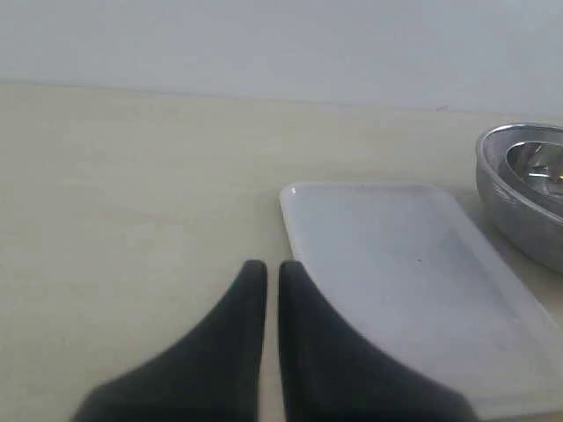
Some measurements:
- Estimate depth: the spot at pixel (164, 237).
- 14 inches.
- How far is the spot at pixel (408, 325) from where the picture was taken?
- 12 inches.
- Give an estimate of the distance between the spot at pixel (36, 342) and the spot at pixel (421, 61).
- 23 inches.
